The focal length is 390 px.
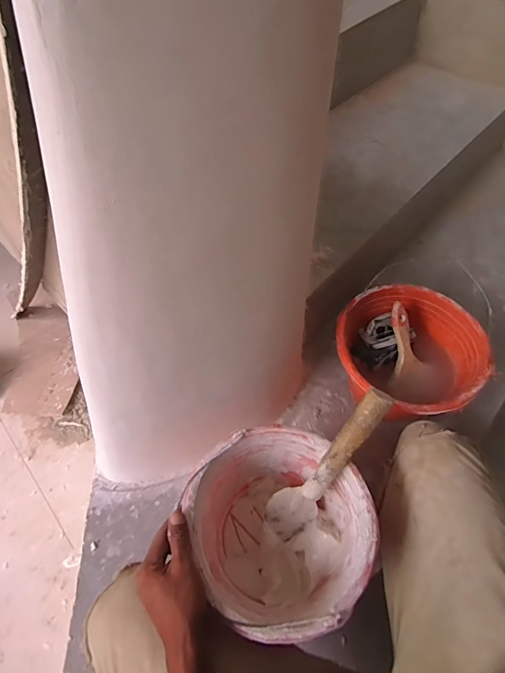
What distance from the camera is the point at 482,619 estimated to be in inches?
17.65

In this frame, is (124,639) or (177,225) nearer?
(177,225)

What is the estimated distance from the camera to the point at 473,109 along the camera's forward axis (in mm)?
1042

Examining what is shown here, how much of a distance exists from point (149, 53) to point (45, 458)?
1105mm

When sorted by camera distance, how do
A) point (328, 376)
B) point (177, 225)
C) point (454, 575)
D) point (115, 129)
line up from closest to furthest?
1. point (115, 129)
2. point (177, 225)
3. point (454, 575)
4. point (328, 376)

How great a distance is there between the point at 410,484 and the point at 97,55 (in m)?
0.603

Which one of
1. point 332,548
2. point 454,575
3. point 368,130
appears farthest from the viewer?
point 368,130

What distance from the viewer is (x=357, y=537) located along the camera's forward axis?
1.679ft

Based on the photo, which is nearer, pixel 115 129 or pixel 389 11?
pixel 115 129

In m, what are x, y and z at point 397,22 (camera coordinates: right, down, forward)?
(0.415, -0.899, 1.131)

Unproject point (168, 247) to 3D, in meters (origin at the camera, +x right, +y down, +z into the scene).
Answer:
(-0.079, -0.083, 0.367)

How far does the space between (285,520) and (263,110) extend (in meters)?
0.526

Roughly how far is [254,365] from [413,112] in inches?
35.21

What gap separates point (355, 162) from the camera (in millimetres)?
925

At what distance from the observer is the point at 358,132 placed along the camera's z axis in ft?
3.294

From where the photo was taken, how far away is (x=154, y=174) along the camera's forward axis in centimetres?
31.4

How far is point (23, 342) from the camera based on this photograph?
4.311 feet

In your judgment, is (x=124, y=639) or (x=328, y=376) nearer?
(x=124, y=639)

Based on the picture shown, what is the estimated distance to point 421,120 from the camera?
101.0 centimetres

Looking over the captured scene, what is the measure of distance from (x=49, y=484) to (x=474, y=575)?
98.8 cm

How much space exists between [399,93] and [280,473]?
109.5 cm

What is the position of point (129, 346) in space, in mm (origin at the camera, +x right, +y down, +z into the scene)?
(-135, 10, 432)

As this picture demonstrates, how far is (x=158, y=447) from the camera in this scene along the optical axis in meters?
0.635
